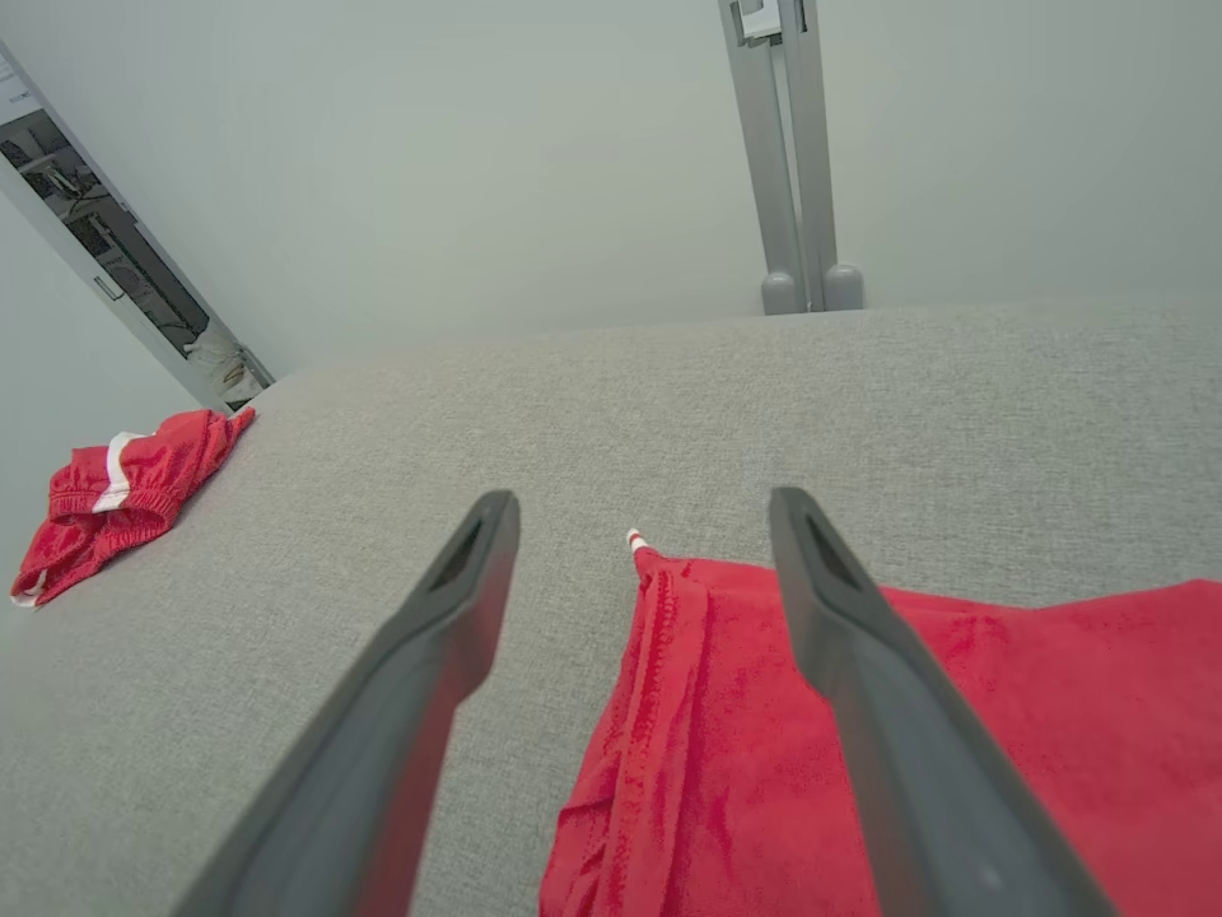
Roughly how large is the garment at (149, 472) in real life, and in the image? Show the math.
Real span ≈ 20.7 cm
Opposite edges: (31, 543), (252, 412)
Apparent span = √((252 − 31)² + (543 − 412)²) = 257 px
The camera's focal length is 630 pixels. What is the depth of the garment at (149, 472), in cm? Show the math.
Depth = focal length × real span ÷ apparent span = 630 × 20.7 ÷ 257 = 50.7 cm
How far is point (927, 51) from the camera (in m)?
0.52
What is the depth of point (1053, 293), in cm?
62.7
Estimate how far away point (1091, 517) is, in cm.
24.0
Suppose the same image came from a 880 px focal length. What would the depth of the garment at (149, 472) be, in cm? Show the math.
Depth = focal length × real span ÷ apparent span = 880 × 20.7 ÷ 257 = 70.9 cm
